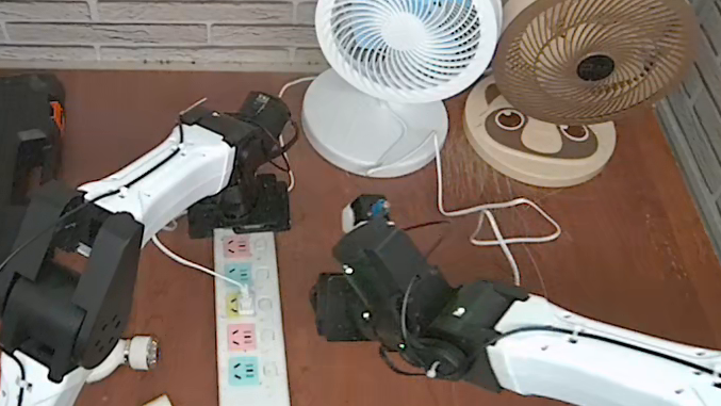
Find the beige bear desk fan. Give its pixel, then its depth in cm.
(586, 47), 92.2 cm
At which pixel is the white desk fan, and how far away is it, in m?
(406, 16), 0.908 m
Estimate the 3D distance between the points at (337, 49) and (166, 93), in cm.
33.6
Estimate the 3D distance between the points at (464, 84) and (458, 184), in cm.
20.1
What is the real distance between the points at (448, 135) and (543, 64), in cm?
22.2
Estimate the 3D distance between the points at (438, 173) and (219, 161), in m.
0.439
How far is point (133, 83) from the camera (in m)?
1.208
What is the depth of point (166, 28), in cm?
121.6
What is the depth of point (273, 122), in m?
0.874
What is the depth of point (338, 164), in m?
1.102
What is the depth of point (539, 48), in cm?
93.6
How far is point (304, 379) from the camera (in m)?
0.914
